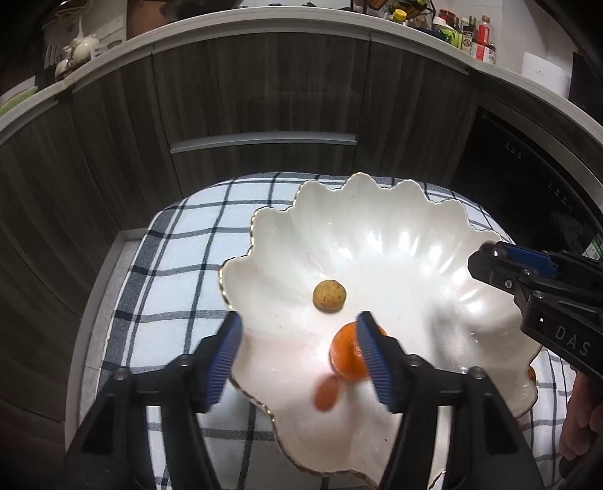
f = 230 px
(1) How far does the orange at <345, 352> lie from the point of view of this shot (inches)? Round it. Answer in a sentence.
Solution: It's 6 in away.
(2) Distance from camera: which is greater, the spot at <443, 414> or the spot at <394, 388>? Answer in a sentence.
Solution: The more distant is the spot at <443, 414>.
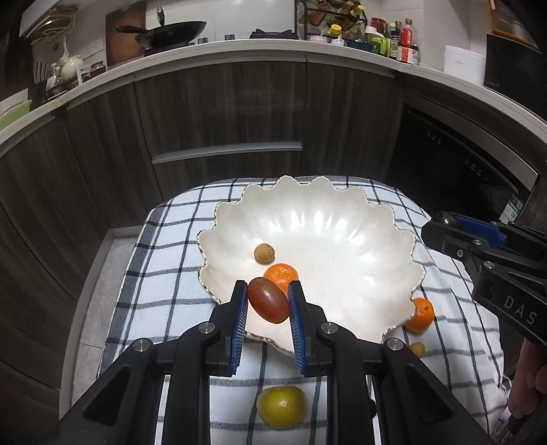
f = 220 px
(3) How far does the yellow-green citrus at <283, 406> lie from the point of view of this shot (inches)? Round it. Answer in a sentence.
Solution: It's 5 in away.
(4) Distance from camera: which is greater, the spot at <145, 205> or the reddish-brown oval fruit at <268, 300>? Answer in a sentence.
Solution: The more distant is the spot at <145, 205>.
